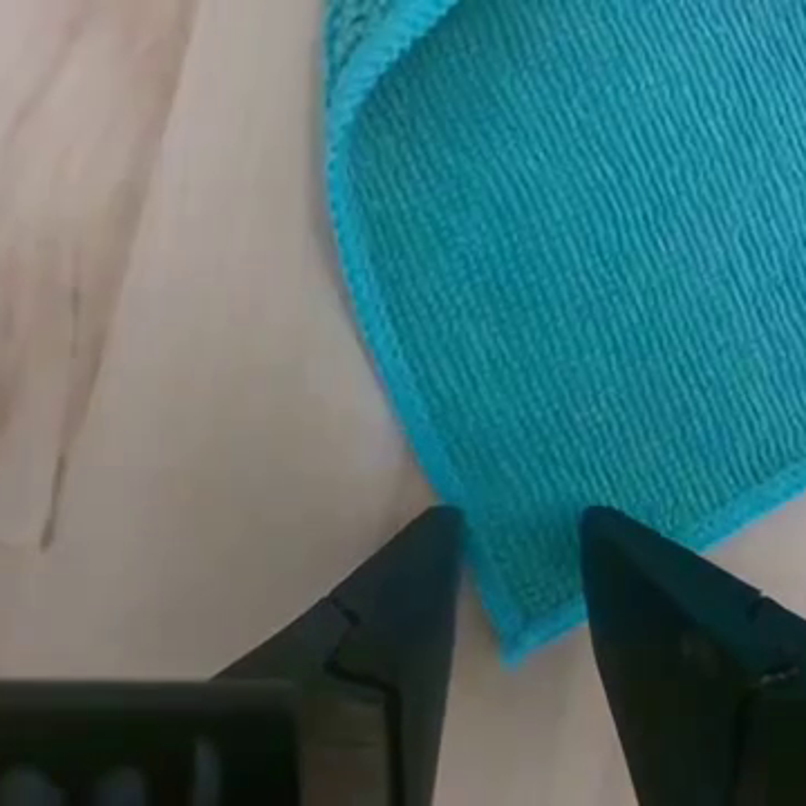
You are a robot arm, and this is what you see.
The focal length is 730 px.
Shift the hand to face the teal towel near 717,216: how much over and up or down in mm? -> right: 26; up: 45
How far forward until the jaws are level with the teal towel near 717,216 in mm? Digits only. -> 7
